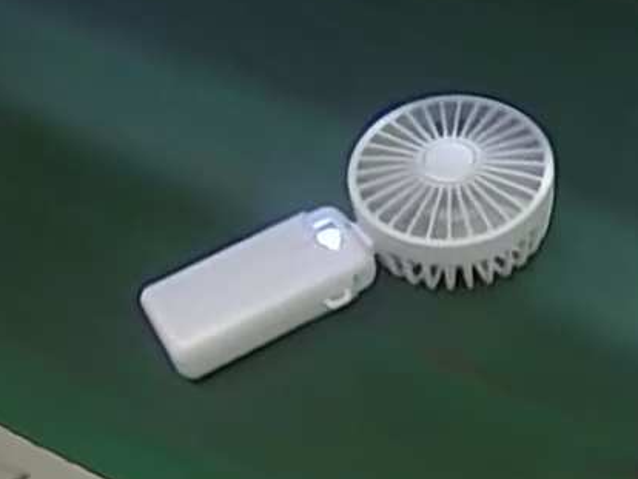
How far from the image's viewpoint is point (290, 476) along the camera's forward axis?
46.5 cm

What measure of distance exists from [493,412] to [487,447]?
0.015 m

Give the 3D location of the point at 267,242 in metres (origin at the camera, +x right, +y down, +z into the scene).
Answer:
(-0.021, 0.002, 0.491)

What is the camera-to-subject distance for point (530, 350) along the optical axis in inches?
18.81

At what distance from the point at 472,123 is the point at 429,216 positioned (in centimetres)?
5.3

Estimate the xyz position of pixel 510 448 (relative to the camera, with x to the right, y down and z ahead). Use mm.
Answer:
(78, 86, 461)

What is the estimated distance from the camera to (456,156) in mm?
499

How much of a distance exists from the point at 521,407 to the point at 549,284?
0.061m

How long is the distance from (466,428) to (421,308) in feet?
0.191

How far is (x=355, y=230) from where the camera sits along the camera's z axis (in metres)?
0.501

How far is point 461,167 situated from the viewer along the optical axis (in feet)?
1.626

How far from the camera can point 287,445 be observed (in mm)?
471

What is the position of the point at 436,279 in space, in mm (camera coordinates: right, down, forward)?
(51, 17, 496)

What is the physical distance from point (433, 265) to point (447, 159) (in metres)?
0.048

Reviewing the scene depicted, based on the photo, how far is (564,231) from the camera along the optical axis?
51.0 centimetres

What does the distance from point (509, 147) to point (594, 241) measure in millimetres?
57

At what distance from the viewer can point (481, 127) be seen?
51.0 centimetres

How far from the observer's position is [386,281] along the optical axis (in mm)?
497
